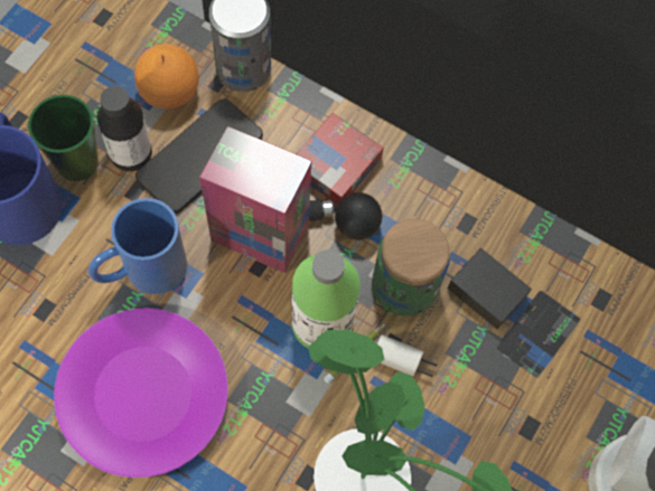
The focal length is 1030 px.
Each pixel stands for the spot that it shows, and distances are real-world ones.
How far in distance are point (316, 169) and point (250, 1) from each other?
196 millimetres

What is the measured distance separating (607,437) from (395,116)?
80.1 cm

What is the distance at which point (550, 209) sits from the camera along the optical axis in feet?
5.628

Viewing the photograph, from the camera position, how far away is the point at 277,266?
1132 millimetres

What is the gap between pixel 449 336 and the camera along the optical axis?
1.120m

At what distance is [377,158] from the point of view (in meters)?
1.179

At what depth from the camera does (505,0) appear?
4.398 ft

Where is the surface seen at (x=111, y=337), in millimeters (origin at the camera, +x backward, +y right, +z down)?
(-1093, -230, 98)

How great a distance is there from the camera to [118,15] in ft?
4.128

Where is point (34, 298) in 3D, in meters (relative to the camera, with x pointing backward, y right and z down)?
(-1.118, -0.320, 0.057)

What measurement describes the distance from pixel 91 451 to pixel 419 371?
1.148 feet

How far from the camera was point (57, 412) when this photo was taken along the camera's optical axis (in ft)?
3.459

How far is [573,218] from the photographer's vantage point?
66.82 inches

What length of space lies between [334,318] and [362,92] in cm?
80.7

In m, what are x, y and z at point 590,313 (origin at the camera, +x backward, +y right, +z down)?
(-1.136, 0.287, 0.075)

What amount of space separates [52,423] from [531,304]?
52.9cm

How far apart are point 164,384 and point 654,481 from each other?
0.494 m

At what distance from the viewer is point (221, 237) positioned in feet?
3.697
